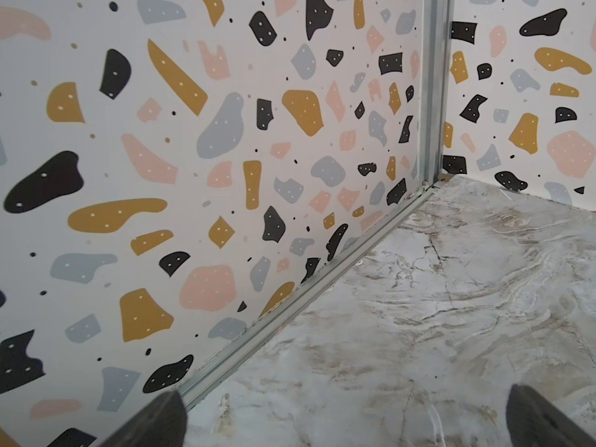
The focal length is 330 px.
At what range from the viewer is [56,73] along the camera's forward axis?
23.9 centimetres

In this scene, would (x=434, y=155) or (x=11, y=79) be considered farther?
(x=434, y=155)

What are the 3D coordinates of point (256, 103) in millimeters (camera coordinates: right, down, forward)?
(-39, -110, 333)

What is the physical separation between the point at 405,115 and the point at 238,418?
0.432 meters

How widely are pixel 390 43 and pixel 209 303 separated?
1.242 feet

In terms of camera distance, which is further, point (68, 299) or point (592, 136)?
point (592, 136)

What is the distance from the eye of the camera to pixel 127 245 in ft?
0.976

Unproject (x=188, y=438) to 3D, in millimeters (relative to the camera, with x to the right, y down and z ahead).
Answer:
(-83, 156, 268)

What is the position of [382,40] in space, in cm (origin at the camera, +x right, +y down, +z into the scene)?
(11.2, -22.2, 41.2)

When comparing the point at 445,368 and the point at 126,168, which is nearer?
the point at 445,368

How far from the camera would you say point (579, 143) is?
0.381 meters

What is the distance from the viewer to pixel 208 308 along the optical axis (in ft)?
1.203

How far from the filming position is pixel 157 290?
0.326 m

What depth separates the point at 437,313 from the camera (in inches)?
12.03

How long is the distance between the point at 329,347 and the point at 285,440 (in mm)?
80

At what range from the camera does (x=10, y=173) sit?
9.45 inches

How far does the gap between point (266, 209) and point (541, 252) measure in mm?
322

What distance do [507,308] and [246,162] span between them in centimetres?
29.5

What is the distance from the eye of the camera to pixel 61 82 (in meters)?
0.243

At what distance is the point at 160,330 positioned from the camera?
13.35 inches

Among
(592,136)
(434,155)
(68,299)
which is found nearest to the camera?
(68,299)

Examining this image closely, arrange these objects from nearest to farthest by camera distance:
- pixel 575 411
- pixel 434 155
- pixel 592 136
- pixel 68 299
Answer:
pixel 575 411 < pixel 68 299 < pixel 592 136 < pixel 434 155

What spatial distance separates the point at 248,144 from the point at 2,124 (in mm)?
171
